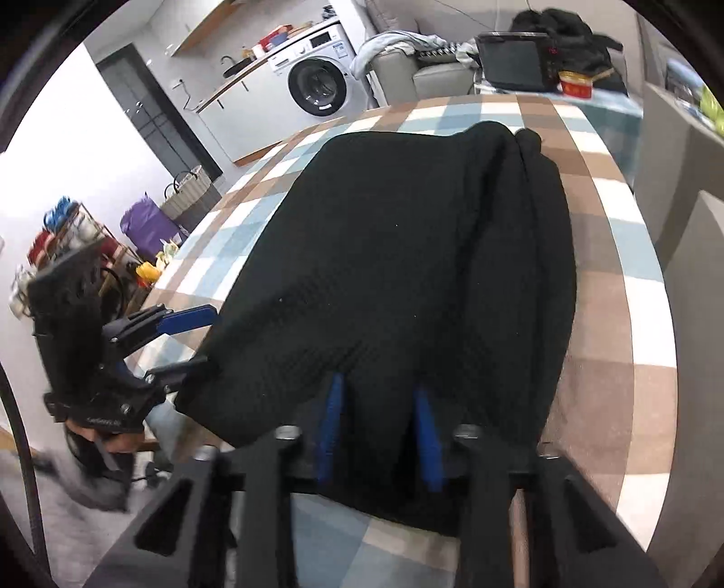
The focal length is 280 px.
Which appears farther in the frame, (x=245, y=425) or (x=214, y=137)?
(x=214, y=137)

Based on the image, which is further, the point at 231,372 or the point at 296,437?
the point at 231,372

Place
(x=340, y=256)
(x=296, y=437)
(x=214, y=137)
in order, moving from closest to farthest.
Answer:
(x=296, y=437)
(x=340, y=256)
(x=214, y=137)

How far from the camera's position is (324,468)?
0.065 meters

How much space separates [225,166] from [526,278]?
141.94 inches

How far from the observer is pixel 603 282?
6.14 inches

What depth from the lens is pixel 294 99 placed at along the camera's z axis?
5.594 feet

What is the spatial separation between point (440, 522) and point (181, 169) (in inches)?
139.00

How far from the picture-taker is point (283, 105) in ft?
6.169

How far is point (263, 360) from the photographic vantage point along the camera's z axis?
174 millimetres

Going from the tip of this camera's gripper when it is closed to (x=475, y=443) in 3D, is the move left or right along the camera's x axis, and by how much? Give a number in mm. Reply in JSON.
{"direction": "right", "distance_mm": 29}

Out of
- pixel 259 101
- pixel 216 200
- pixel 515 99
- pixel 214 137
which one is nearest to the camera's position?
pixel 515 99

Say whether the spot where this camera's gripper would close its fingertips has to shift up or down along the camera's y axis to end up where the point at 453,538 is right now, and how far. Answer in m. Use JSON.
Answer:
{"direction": "down", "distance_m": 0.090}

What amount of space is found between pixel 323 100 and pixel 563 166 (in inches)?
84.26

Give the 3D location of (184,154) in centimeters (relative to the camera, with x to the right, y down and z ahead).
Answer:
(-213.0, -179.4, 224.6)

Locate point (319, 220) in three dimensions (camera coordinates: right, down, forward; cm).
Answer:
(-4.6, -8.0, 23.3)

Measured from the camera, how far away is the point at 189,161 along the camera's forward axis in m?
2.331

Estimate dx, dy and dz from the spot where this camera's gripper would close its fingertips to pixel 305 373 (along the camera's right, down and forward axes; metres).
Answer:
(-0.040, -0.001, 0.027)

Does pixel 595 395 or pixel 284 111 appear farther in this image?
pixel 284 111

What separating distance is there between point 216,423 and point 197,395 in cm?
4.3

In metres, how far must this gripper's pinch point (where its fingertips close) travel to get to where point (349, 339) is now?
0.036

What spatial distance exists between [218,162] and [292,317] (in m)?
3.509

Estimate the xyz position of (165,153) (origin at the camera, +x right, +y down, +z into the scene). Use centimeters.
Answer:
(-226.8, -174.3, 205.5)

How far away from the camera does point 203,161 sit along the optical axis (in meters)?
2.472

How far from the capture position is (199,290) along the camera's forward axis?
32.9 centimetres

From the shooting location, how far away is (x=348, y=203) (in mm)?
228

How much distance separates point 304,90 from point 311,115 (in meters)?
0.275
